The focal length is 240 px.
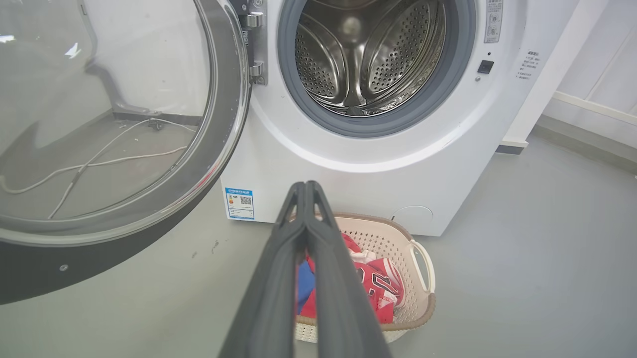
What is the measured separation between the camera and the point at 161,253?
2.007 feet

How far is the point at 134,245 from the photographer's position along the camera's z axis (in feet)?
1.051

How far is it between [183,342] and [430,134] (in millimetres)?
655

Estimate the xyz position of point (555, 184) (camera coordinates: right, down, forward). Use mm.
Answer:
(1054, 52, 1019)

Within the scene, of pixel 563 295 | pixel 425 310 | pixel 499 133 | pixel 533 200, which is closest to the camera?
pixel 425 310

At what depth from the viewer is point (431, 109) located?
1.588ft

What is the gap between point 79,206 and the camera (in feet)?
0.809

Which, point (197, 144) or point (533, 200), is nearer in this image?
point (197, 144)

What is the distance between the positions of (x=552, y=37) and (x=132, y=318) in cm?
94.7

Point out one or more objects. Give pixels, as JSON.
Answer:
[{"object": "door glass", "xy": [100, 164]}]

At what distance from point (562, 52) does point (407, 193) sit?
38.95 inches

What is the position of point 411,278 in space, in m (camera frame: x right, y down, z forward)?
(0.194, 0.216, 0.489)

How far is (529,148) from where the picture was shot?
4.180 ft

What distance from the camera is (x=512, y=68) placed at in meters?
0.413

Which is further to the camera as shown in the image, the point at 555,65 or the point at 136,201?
the point at 555,65

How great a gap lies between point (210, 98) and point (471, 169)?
1.809 feet

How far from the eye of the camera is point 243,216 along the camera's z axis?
664 mm

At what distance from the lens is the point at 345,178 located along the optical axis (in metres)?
0.570
